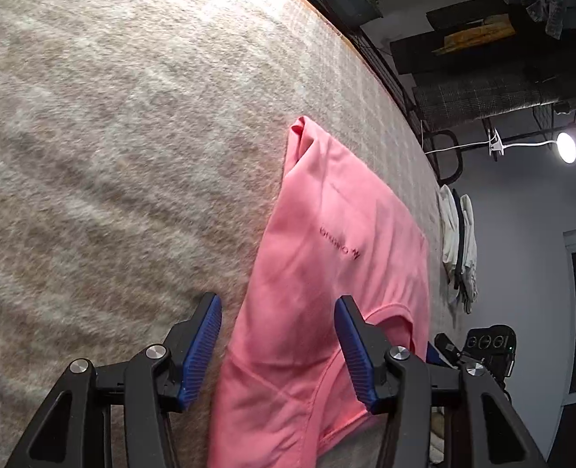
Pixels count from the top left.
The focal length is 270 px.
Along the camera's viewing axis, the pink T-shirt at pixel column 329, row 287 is 15 centimeters out.
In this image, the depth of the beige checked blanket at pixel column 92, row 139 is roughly 9 centimeters.
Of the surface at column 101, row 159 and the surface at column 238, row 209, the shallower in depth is the surface at column 101, row 159.
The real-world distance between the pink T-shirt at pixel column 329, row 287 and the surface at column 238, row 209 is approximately 6 centimeters.
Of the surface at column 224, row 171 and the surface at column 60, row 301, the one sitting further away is the surface at column 224, row 171.
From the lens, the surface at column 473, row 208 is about 132 centimeters away.
